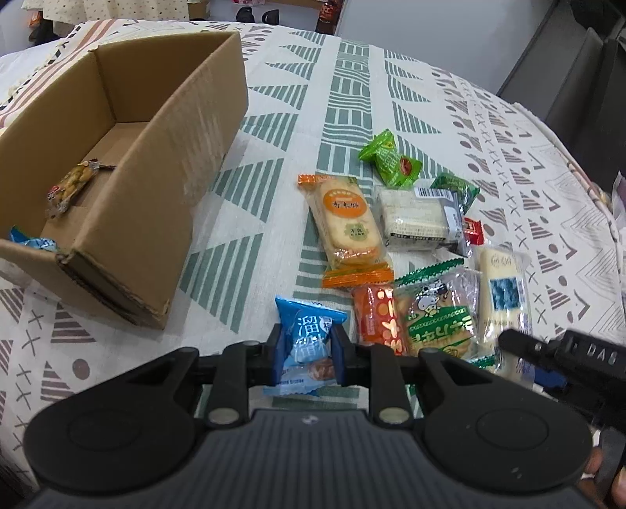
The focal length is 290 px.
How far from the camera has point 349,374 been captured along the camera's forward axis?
0.096 metres

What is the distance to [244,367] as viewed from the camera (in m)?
0.083

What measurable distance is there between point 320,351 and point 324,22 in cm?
187.6

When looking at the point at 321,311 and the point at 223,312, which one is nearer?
the point at 321,311

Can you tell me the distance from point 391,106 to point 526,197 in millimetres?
214

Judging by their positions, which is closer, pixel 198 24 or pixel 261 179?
pixel 261 179

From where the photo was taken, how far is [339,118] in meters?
0.290

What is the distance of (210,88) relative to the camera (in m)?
0.138

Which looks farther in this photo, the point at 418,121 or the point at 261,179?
the point at 418,121

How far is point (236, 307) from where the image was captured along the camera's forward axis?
174 millimetres

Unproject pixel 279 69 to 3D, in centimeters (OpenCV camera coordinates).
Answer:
(-3.9, -25.9, 33.1)

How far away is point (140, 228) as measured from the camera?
0.104 meters

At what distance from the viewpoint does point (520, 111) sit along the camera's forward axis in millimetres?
474

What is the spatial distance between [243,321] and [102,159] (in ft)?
0.630

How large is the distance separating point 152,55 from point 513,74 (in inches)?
64.94

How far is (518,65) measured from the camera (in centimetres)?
93.0

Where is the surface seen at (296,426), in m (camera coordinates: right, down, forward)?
(-0.003, 0.036, 0.057)

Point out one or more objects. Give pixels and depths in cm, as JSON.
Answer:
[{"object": "orange cracker pack", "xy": [346, 223], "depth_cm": 18.5}, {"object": "green candy", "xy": [391, 159], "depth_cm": 23.6}, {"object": "open cardboard box", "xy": [164, 164], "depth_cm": 11.4}, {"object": "blue snack packet", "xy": [307, 345], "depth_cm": 13.7}, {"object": "green cow-print pack", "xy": [434, 313], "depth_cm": 16.9}, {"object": "yellow snack", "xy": [72, 183], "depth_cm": 16.9}]
